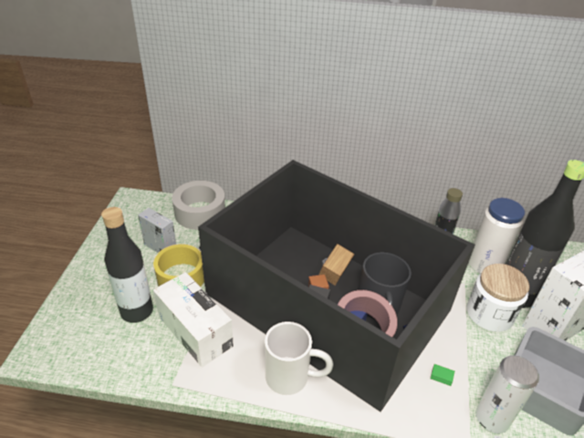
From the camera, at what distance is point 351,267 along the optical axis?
1.026m

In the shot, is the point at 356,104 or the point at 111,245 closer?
the point at 111,245

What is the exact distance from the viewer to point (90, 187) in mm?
2575

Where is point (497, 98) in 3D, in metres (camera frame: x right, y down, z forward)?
(0.478, -0.281, 1.191)

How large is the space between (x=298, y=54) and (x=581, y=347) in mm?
837

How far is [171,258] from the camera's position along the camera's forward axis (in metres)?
1.003

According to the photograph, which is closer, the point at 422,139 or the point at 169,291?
the point at 169,291

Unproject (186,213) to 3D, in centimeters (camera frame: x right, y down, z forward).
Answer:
(-22.1, -1.2, 107.5)

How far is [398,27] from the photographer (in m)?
1.121

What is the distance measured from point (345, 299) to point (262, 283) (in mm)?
138

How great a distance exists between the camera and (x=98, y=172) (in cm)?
267.6

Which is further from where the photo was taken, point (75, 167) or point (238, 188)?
point (75, 167)

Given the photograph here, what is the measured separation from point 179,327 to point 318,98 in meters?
0.678

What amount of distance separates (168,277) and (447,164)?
0.781 m

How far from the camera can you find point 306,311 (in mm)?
781

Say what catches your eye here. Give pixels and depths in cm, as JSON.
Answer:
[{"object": "mug", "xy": [385, 274], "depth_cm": 96.3}]

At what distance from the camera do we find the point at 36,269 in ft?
7.035

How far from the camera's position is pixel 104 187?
2.579m
